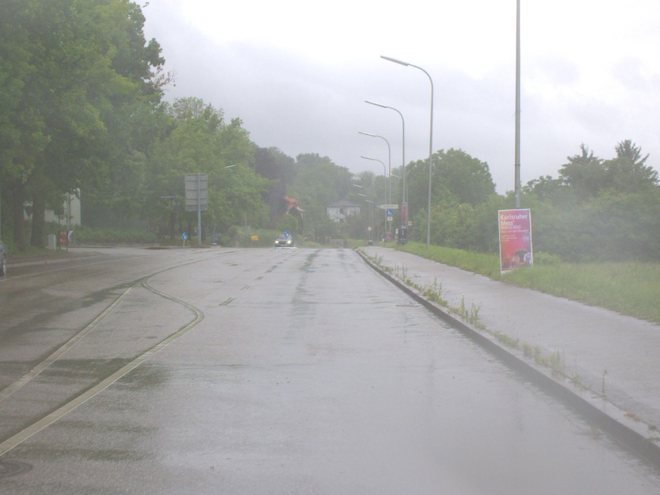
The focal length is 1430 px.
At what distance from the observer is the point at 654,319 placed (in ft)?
63.6

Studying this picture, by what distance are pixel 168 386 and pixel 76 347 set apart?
4038mm

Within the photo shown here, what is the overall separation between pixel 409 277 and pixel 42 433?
83.7ft

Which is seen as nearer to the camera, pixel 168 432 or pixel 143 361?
pixel 168 432

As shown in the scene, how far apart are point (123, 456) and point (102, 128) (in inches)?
1669

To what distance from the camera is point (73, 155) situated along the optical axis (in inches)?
1989

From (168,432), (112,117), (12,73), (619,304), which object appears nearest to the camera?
(168,432)

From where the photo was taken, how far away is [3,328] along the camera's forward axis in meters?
20.0

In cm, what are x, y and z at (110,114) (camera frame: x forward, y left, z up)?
(5153, 793, 476)

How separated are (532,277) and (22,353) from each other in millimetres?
17050

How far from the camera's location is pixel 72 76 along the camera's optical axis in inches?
1914

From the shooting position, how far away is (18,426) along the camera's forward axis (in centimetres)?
1048

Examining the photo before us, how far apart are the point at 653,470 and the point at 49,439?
410 cm

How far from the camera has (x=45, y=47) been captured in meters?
48.3

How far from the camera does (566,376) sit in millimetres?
13390

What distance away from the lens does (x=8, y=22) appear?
4822 cm

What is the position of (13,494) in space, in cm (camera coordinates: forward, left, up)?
(785, 174, -135)

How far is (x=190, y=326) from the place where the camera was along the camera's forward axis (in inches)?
797

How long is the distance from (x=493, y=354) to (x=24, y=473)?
8.79 meters

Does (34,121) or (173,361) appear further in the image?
(34,121)

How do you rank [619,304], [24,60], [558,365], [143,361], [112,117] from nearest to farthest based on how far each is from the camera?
[558,365] < [143,361] < [619,304] < [24,60] < [112,117]

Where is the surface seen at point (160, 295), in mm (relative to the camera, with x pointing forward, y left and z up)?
(28482, 3371, -943)

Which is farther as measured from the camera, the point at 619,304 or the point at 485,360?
the point at 619,304
